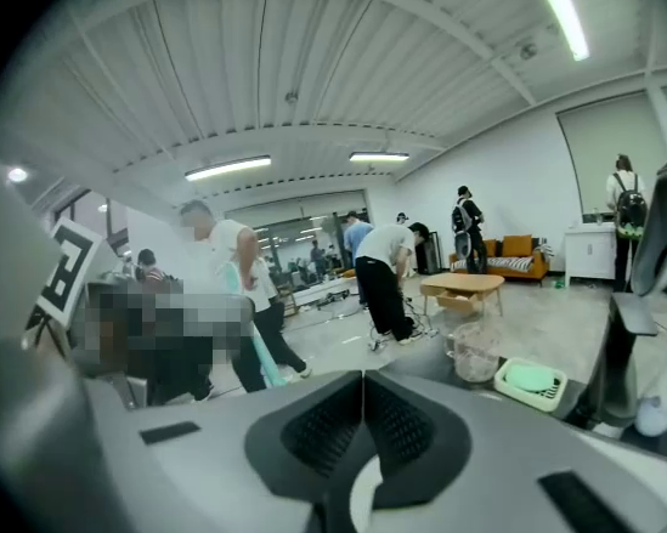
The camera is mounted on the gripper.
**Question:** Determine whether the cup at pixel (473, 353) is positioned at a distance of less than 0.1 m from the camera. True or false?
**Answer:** false

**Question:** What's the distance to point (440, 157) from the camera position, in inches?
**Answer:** 130.5

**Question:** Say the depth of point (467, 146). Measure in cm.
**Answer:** 267.2

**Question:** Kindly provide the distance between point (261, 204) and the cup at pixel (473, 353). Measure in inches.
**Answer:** 180.1

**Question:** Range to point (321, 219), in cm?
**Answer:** 456.0

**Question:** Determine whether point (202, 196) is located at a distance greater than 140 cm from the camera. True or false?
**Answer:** true

